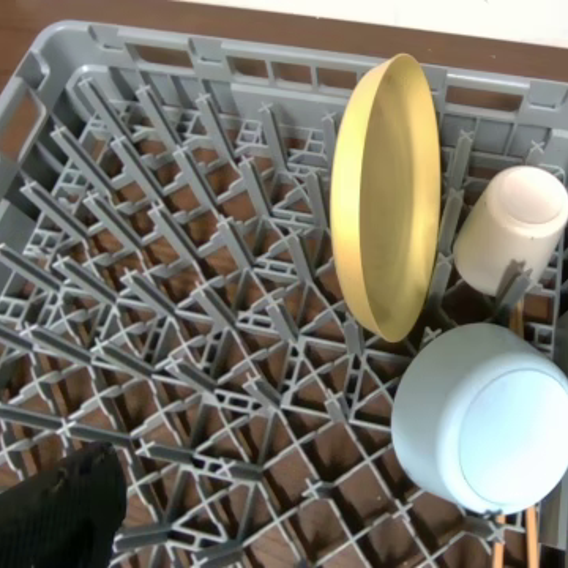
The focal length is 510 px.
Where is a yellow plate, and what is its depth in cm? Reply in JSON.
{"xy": [384, 186], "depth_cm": 37.2}
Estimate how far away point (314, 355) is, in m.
0.412
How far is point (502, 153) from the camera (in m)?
0.467
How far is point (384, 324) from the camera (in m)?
0.328
